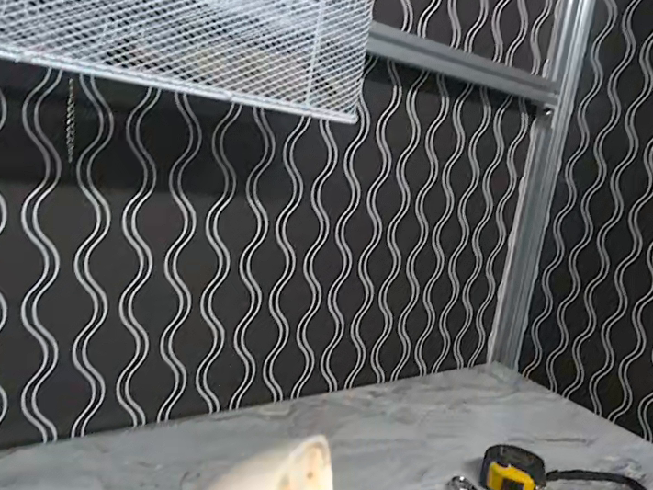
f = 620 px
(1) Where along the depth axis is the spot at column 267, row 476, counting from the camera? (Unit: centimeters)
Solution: 8 cm
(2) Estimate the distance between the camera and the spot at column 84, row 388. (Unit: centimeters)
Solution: 64 cm
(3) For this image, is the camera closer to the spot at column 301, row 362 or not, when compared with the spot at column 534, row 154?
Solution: yes
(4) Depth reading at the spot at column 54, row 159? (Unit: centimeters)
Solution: 60 cm
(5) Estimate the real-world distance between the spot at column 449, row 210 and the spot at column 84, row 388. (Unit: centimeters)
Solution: 52 cm
